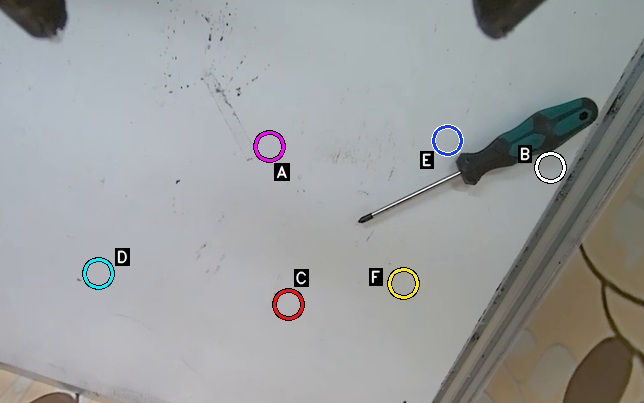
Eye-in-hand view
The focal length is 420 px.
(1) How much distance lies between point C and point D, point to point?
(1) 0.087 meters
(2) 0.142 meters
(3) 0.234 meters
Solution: 3
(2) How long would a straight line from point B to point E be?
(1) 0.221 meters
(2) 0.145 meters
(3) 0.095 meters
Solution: 3
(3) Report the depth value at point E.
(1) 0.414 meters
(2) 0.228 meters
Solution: 1
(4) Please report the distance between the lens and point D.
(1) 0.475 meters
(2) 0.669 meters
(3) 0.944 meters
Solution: 1
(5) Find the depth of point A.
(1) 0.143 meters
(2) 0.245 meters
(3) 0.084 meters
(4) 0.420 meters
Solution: 4
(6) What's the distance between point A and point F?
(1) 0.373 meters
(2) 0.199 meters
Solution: 2
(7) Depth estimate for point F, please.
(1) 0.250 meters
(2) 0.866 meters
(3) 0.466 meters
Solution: 3
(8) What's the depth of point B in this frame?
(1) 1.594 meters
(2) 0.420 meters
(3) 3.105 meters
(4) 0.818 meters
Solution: 2
